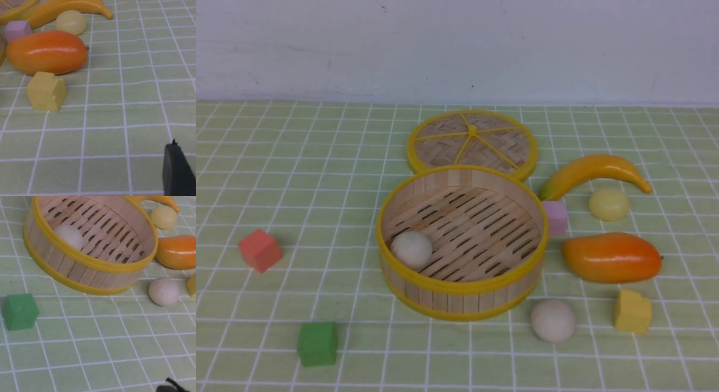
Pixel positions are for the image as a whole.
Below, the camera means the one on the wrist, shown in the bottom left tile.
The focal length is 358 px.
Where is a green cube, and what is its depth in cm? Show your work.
Pixel: (19, 311)
Edge pixels: (1, 314), (38, 309)
Size in pixels = √((38 − 1)² + (314 − 309)²) = 37 px
Actual size ≈ 5.1 cm
Distance from the camera = focal length × actual size / size in pixels = 358 × 5.1 / 37 = 49.3 cm
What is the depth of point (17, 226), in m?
0.623
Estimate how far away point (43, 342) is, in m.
0.504
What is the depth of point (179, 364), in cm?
58.4
